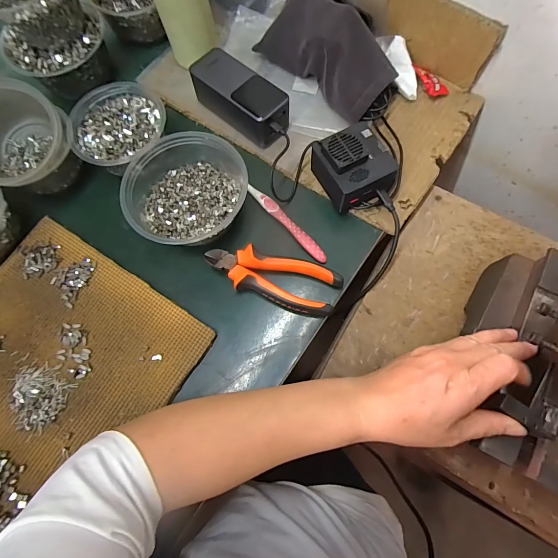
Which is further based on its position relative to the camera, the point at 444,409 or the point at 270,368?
the point at 270,368

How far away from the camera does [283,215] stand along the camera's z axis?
1.336ft

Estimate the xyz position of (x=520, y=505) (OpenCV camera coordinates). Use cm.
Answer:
(23.8, 22.3, 33.4)

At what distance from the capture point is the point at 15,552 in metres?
0.197

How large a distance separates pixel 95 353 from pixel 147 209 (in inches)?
6.68

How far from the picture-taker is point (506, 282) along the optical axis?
0.348 metres

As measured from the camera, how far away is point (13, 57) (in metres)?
0.417

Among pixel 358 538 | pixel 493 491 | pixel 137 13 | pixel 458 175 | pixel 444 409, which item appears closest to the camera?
pixel 444 409

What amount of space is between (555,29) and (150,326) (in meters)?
0.532

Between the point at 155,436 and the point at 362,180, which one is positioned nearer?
the point at 155,436

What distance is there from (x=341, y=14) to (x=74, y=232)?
16.49 inches

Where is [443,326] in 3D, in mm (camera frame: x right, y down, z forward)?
(189, 54, 390)

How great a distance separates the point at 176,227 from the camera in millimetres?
386

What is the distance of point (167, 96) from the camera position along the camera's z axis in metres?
0.463

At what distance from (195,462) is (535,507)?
336 mm

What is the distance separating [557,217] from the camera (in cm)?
53.8

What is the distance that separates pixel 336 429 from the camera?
0.895ft

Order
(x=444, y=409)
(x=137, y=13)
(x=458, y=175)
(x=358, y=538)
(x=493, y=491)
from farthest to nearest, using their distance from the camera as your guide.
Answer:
(x=458, y=175) → (x=137, y=13) → (x=358, y=538) → (x=493, y=491) → (x=444, y=409)

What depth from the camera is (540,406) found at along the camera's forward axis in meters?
0.267

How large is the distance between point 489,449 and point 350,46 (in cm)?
44.2

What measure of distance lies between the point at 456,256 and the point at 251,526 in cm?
38.5

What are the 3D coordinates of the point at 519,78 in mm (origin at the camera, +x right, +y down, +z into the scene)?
(292, -244, 410)

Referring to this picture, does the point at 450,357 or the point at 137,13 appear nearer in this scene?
the point at 450,357
